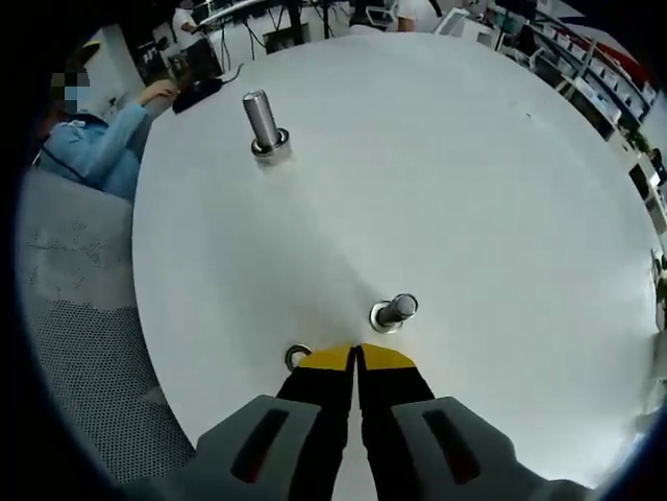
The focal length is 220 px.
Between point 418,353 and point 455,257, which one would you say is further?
point 455,257

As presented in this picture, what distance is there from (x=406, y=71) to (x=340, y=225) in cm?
31.0

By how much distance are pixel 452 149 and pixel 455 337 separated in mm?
169

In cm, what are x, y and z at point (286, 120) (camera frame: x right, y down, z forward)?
(-6.9, -14.3, 20.8)

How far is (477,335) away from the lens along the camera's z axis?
0.120 metres

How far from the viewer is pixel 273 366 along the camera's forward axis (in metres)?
0.118

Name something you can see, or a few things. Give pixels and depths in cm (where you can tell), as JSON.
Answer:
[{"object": "blue sleeve", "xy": [99, 146]}, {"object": "white table", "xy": [491, 177], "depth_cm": 17.0}, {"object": "small metal washer", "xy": [297, 356]}, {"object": "taller stud", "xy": [264, 125], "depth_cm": 14.8}, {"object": "mesh chair", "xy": [82, 343]}, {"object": "short threaded stud", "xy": [392, 312]}]

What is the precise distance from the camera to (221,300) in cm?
13.5

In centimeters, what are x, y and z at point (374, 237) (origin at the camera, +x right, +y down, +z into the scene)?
(1.8, -0.8, 14.9)

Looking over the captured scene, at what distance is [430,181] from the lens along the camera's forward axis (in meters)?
0.167

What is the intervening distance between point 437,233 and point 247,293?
0.456ft

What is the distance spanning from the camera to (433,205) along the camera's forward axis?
0.158 metres

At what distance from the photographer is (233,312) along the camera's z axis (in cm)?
13.2

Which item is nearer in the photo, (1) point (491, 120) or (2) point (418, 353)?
(2) point (418, 353)

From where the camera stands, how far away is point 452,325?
124 mm

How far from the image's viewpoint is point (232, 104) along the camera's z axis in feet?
0.794

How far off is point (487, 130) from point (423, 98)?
90 mm
